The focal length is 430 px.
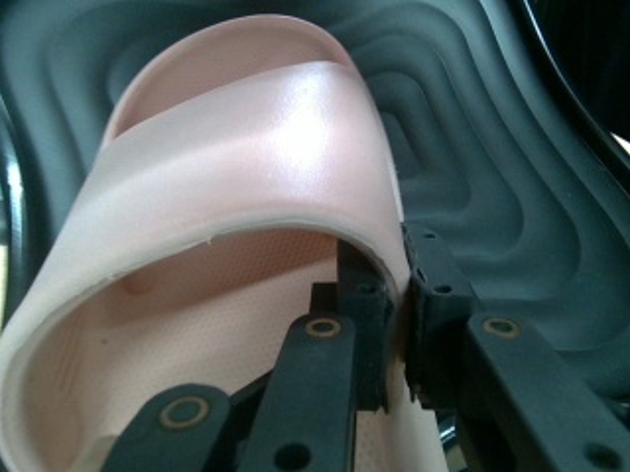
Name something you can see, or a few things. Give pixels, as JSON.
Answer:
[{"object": "pink slipper", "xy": [249, 168]}]

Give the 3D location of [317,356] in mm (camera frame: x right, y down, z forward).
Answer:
(1, 18, 64)

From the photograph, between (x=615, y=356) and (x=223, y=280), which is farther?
(x=615, y=356)

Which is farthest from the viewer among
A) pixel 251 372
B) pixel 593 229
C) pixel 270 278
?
pixel 593 229

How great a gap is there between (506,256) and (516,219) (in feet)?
0.07

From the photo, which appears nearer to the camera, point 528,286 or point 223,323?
point 223,323

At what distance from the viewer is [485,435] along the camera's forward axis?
0.212 feet

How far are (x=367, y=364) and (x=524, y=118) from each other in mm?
207

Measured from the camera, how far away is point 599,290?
0.19 metres

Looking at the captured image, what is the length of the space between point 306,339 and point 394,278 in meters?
0.02

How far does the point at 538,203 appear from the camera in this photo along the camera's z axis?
21.1 cm

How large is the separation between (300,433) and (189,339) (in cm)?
9.2

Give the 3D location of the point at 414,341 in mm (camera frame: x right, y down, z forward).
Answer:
(19, 20, 80)

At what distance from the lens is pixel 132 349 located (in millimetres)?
130

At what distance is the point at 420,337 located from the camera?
3.04 inches

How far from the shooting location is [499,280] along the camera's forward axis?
19.6 centimetres

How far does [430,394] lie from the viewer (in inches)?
3.10

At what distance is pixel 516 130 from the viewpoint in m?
0.23
